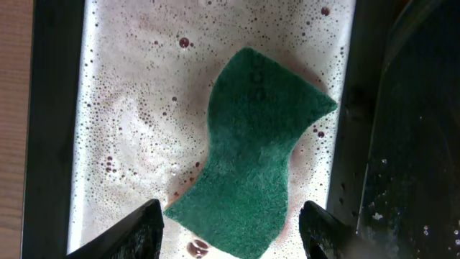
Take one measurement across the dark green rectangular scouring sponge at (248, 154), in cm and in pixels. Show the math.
Actual span ≈ 11.1 cm
Edge pixels: (209, 243), (287, 69)
Span in the image = √((287 − 209)² + (243 − 69)²) = 191 px
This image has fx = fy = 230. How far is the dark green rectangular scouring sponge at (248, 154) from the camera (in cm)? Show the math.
Distance from the camera = focal length × actual span ÷ span in the image = 230 × 11.1 ÷ 191 = 13.4 cm
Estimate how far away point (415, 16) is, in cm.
15.4
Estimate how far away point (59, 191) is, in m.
0.146
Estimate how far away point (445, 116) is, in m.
0.164
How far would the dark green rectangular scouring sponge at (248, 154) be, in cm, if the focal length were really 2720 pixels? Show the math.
Distance from the camera = focal length × actual span ÷ span in the image = 2720 × 11.1 ÷ 191 = 158.1 cm
